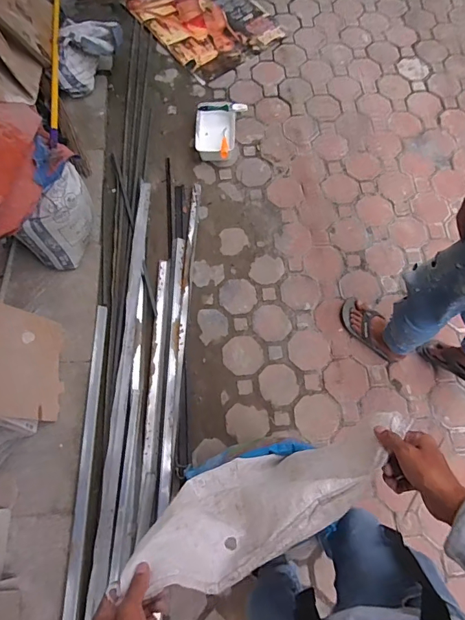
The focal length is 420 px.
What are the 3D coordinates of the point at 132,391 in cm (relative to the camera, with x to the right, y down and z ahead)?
(-32.5, 26.6, 134.8)

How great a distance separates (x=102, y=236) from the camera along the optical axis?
5.029ft

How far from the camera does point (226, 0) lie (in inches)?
79.42

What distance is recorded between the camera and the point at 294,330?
1.448m

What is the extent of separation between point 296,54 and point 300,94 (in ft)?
0.790

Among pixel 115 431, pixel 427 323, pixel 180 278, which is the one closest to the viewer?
pixel 427 323

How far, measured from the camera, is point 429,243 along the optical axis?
154.0 cm

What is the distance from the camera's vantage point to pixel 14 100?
134.0cm

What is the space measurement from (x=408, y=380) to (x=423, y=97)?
126.9 centimetres

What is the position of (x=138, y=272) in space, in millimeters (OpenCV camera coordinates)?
(-338, -136, 1489)

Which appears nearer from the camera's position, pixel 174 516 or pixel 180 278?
pixel 174 516

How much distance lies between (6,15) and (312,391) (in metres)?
1.645

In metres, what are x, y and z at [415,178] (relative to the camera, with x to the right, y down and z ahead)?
(0.733, -0.525, 1.663)

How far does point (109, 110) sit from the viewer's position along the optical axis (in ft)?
5.755

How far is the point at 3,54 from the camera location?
1364 millimetres

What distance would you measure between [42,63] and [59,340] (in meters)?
1.048

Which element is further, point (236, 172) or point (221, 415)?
point (236, 172)

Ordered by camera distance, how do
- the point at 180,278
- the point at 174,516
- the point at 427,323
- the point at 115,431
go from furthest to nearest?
the point at 180,278, the point at 115,431, the point at 427,323, the point at 174,516

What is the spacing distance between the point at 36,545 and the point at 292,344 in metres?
0.971

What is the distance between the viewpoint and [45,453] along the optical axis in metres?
1.252

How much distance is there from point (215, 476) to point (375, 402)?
2.622ft

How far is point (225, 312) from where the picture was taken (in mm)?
1473

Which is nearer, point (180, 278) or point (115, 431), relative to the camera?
point (115, 431)
